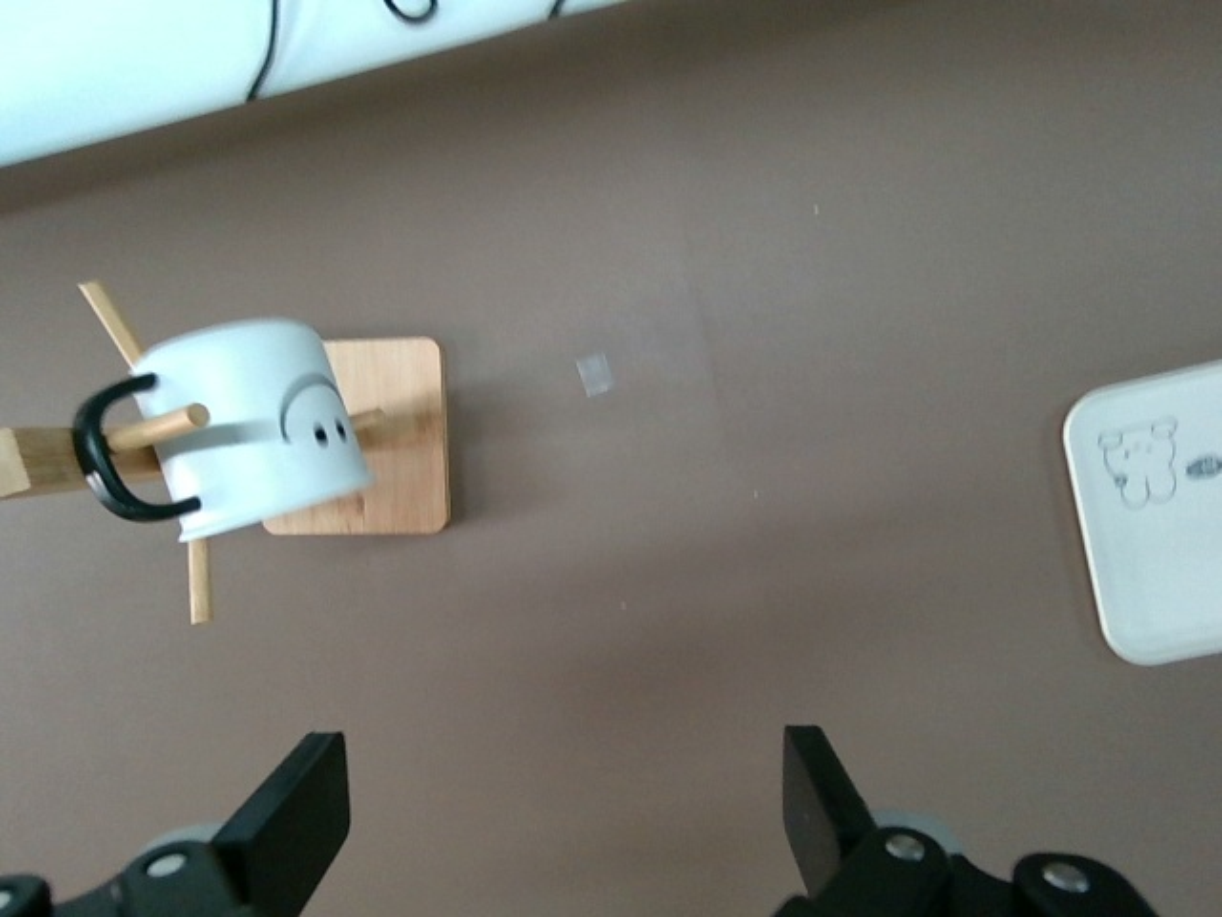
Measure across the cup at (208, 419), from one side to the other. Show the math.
True size ≈ 8.9 cm
Opposite edges: (180, 336), (244, 526)
Size in pixels = sqrt((244 - 180)^2 + (526 - 336)^2) = 200 px
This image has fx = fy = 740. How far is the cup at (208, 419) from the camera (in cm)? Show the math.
Distance from the camera = focal length * true size / size in pixels = 740 * 8.9 / 200 = 32.9 cm
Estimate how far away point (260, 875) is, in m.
0.12
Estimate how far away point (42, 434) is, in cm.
29.7
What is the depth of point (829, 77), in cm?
57.4
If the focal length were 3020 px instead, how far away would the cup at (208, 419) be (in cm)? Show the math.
Distance from the camera = focal length * true size / size in pixels = 3020 * 8.9 / 200 = 134.4 cm
